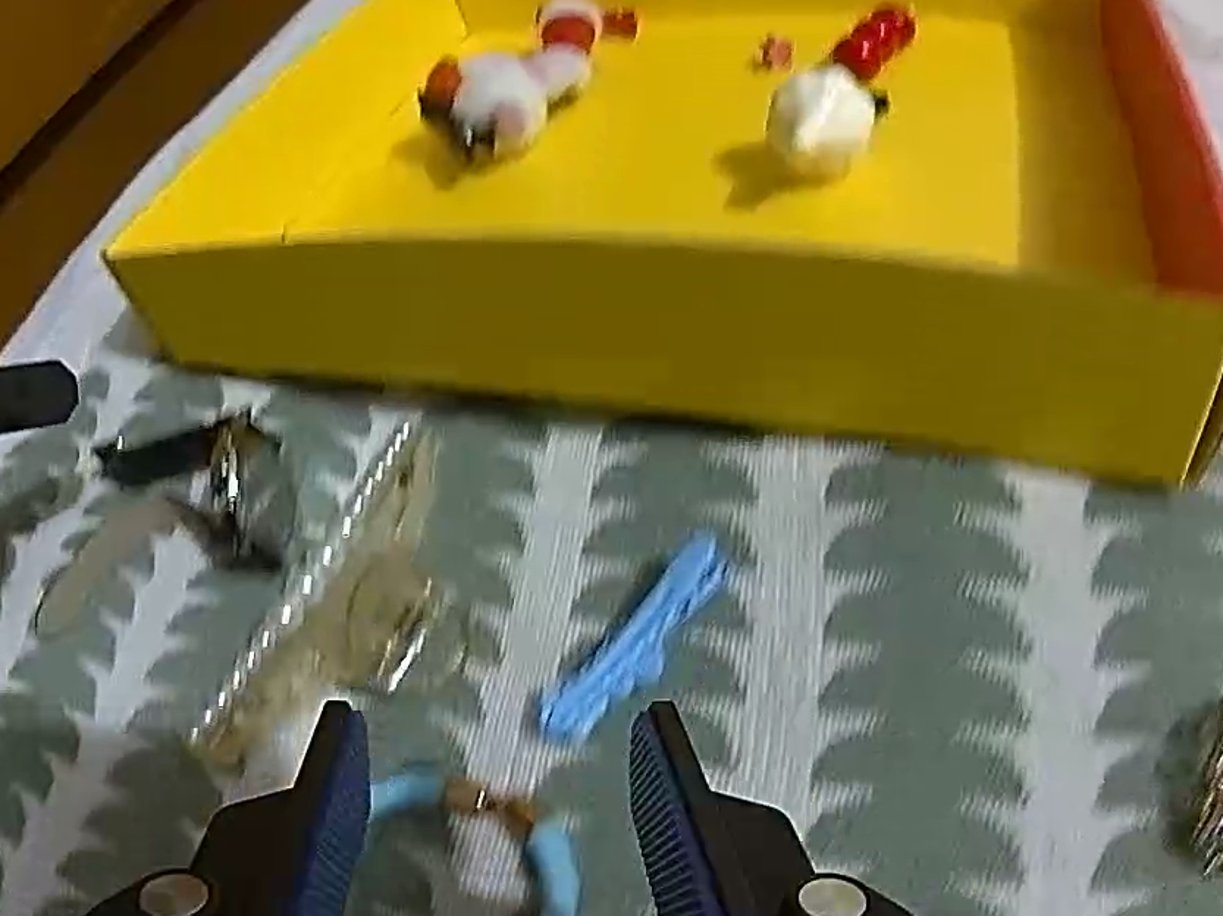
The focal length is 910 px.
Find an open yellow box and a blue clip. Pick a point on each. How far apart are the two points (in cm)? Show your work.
Open yellow box: at (654, 336), depth ≈ 21.1 cm
Blue clip: at (637, 637), depth ≈ 20.3 cm
Difference across the image ≈ 7.0 cm
Depth difference = 21.1 - 20.3 = 0.8 cm
Straight-line distance = √(difference across the image² + depth difference²) = √(7.0² + 0.8²) = 7.0 cm
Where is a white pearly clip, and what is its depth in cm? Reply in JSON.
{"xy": [812, 124], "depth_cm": 23.9}
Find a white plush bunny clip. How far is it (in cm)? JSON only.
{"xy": [498, 96], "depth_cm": 31.3}
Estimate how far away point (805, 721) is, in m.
0.185
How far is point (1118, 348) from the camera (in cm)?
14.8
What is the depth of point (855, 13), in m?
0.335
